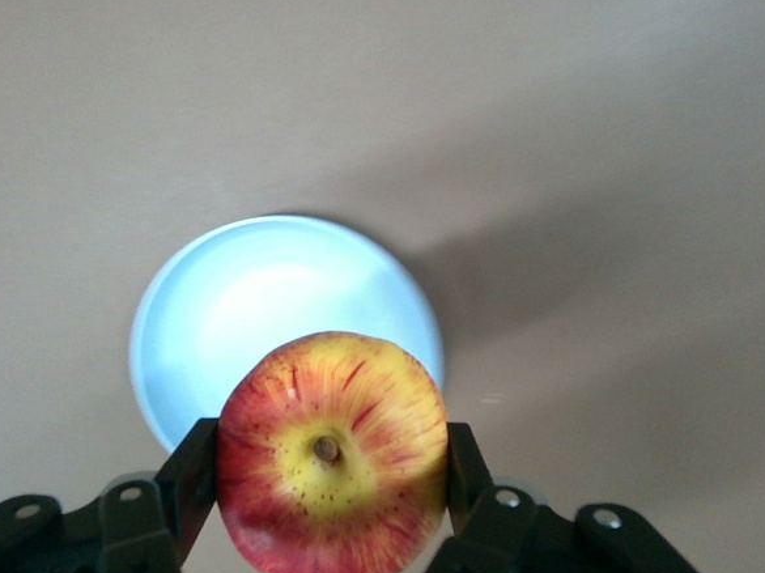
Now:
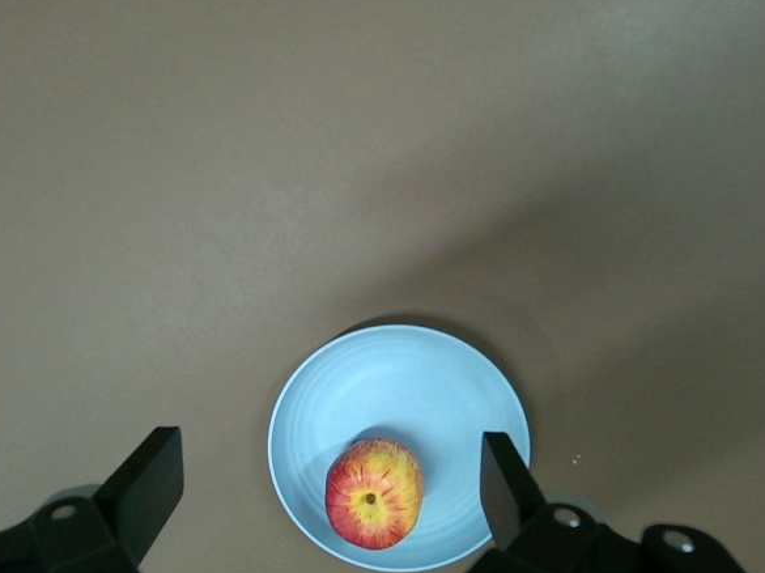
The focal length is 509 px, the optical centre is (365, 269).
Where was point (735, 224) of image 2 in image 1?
[702, 141]
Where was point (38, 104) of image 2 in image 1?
out of view
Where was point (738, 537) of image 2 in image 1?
[655, 495]
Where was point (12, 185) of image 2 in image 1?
out of view
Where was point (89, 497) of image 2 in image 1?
on the gripper
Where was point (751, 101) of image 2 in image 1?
out of view
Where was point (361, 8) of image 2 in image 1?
out of view
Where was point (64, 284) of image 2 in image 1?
out of view
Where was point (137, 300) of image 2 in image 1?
out of view
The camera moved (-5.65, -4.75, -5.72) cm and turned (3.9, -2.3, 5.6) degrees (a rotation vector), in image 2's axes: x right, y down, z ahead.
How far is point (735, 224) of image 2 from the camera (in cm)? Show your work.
Same point in image 1: (702, 141)
Lens distortion: small
With the camera's turn undone = (702, 141) rotated by (-3.9, 2.3, -5.6) degrees = (713, 141)
Disparity in y = 141 − 224 = -83 px
Pixels from centre = 141 − 269 = -128 px
Depth = (focal length × move down − pixels from centre × move ahead) ÷ disparity = (509 × (-4.75) − (-128) × (-5.72)) ÷ (-83) = (-2417.75 − 732.16) ÷ (-83) = -3149.91 ÷ (-83) = 38.0 cm
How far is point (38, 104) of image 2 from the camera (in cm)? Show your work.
Same point in image 1: out of view, so can't triangulate
Depth by eye ≈ 39.1 cm
